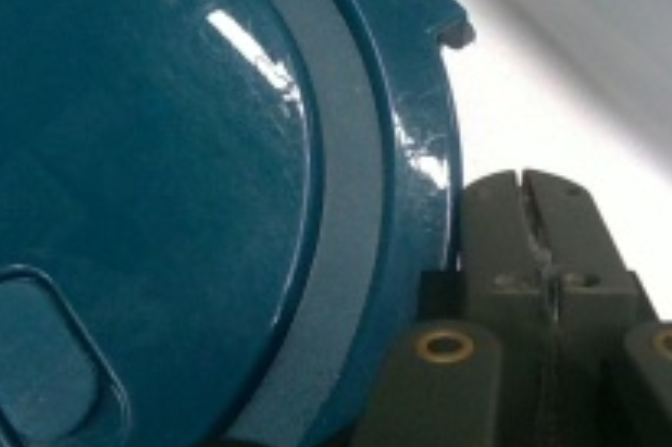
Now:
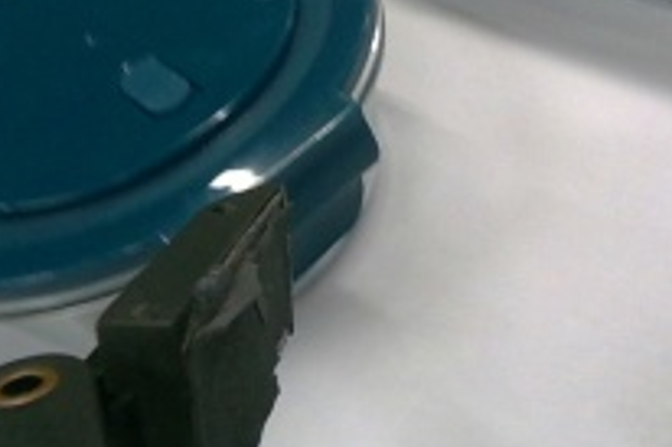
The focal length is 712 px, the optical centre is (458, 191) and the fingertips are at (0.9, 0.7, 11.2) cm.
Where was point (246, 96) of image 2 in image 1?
[207, 437]
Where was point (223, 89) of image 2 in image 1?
[166, 419]
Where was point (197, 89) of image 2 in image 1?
[110, 397]
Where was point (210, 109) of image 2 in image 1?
out of view
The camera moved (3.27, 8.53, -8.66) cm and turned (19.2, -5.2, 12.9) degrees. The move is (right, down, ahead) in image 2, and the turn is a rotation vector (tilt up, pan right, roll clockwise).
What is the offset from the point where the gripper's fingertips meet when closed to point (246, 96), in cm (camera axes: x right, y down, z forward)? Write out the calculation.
In image 1: (207, 437)
Lens distortion: small
With the camera's turn undone = (207, 437) rotated by (-19.2, 5.2, -12.9) degrees = (334, 796)
Disparity in y = 796 − 96 = 700 px
Pixels from centre = 796 − 191 = 605 px
Depth = (focal length × move down − pixels from centre × move ahead) / disparity = (712 × 8.53 − 605 × (-8.66)) / 700 = (6073.36 − (-5239.3)) / 700 = 11312.66 / 700 = 16.2 cm
Right of the camera = (x − centre x) × depth / focal length = (246 − 458) × 16.2 / 712 = -4.8 cm
Down from the camera = (y − centre y) × depth / focal length = (96 − 191) × 16.2 / 712 = -2.2 cm
From the fingertips = (right, down, depth) − fingertips = (-4.8, -2.2, 16.2) − (0.9, 0.7, 11.2) = (-5.7, -2.9, 5.0) cm
Between the fingers? no
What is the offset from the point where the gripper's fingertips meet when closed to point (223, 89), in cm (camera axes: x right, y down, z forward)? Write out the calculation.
In image 1: (166, 419)
Lens distortion: small
With the camera's turn undone = (166, 419) rotated by (-19.2, 5.2, -12.9) degrees = (285, 780)
Disparity in y = 780 − 89 = 691 px
Pixels from centre = 780 − 191 = 589 px
Depth = (focal length × move down − pixels from centre × move ahead) / disparity = (712 × 8.53 − 589 × (-8.66)) / 691 = (6073.36 − (-5100.74)) / 691 = 11174.1 / 691 = 16.2 cm
Right of the camera = (x − centre x) × depth / focal length = (223 − 458) × 16.2 / 712 = -5.3 cm
Down from the camera = (y − centre y) × depth / focal length = (89 − 191) × 16.2 / 712 = -2.3 cm
From the fingertips = (right, down, depth) − fingertips = (-5.3, -2.3, 16.2) − (0.9, 0.7, 11.2) = (-6.2, -3.0, 5.0) cm
Between the fingers? no
